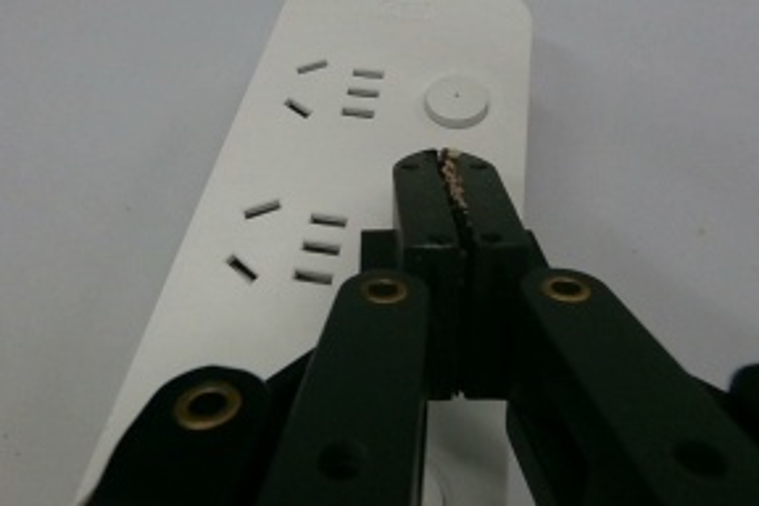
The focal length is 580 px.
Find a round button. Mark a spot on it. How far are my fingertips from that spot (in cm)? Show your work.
Where the fingertips would meet: at (434, 222), depth ≈ 11.2 cm
Round button: at (457, 98), depth ≈ 13.3 cm
Forward = object depth − fingertip depth = 13.3 − 11.2 = 2.1 cm
Right of the fingertips ≈ 0.7 cm
Down from the fingertips ≈ -2.7 cm
Distance = √(forward² + right² + down²) = √(2.1² + 0.7² + (-2.7)²) = 3.5 cm
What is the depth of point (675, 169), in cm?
16.0
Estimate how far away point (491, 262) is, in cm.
7.7
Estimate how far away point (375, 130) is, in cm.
13.1
